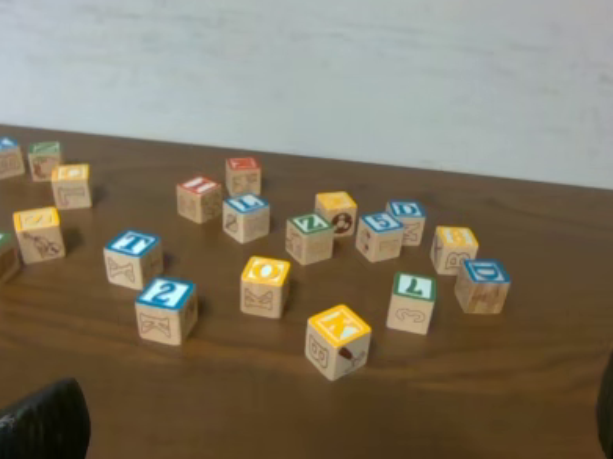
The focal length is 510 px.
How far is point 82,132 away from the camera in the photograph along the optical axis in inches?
24.95

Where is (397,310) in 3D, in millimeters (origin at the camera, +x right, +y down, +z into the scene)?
(64, 57, 353)

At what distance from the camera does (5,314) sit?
35.3cm

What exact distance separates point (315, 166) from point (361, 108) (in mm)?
85

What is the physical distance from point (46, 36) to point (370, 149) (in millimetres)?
385

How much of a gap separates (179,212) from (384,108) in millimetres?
264

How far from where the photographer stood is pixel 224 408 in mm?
296

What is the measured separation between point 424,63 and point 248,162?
0.22m

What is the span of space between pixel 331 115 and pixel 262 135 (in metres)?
0.09

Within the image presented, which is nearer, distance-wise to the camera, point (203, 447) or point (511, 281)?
point (203, 447)

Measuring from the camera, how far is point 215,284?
15.52 inches

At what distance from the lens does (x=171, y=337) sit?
332 millimetres

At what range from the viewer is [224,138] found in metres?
0.62

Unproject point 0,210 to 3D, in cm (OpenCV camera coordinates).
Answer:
(-26.9, -1.7, 46.5)

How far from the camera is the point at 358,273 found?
41.7 cm

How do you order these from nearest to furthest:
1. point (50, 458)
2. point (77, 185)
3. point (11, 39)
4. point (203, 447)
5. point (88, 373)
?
point (50, 458) → point (203, 447) → point (88, 373) → point (77, 185) → point (11, 39)

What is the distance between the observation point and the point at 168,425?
0.931 ft

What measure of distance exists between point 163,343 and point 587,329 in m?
0.31

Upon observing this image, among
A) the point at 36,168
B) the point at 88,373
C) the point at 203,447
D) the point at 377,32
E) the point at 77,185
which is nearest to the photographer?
the point at 203,447

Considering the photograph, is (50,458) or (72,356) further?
(72,356)

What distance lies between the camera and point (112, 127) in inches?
24.71

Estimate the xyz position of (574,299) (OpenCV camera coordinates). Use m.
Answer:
(0.221, 0.058, 0.403)

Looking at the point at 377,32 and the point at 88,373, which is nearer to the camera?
the point at 88,373
